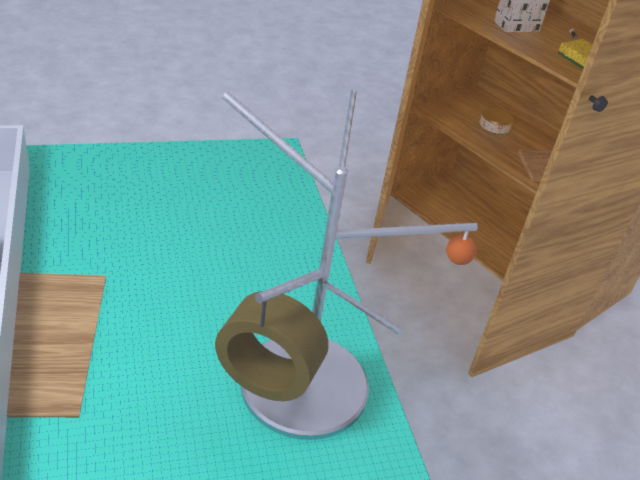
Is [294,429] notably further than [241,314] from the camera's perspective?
Yes

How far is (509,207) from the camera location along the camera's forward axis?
7.564 feet

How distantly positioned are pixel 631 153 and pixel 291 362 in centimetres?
100.0

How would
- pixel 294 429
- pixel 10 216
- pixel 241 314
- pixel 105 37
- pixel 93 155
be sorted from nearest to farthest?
pixel 241 314 < pixel 294 429 < pixel 10 216 < pixel 93 155 < pixel 105 37

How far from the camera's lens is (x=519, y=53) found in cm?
176.5

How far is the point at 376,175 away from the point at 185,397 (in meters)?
1.599

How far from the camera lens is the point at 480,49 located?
2.152 meters

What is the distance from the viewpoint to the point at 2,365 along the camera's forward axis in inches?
30.86

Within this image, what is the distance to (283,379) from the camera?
30.64 inches

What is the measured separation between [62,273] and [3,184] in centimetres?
20.6

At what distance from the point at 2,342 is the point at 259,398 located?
27.4 centimetres

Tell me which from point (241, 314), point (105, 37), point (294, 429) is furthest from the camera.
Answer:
point (105, 37)

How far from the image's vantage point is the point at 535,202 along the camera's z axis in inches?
57.39

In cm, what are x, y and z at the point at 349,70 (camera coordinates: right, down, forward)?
(11.0, -63.5, 286.8)

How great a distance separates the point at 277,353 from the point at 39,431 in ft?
0.877

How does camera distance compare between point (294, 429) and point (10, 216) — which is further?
point (10, 216)

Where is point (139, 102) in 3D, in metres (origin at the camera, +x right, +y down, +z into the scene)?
(-0.593, -0.451, 2.515)

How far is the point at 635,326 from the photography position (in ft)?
6.509

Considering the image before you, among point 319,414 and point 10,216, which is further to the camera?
point 10,216

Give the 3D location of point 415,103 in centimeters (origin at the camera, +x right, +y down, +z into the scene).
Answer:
(26.1, -37.4, 209.7)

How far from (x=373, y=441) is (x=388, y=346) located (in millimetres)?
1001

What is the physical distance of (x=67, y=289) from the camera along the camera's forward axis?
940 mm

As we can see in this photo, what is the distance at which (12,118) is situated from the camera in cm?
235.5
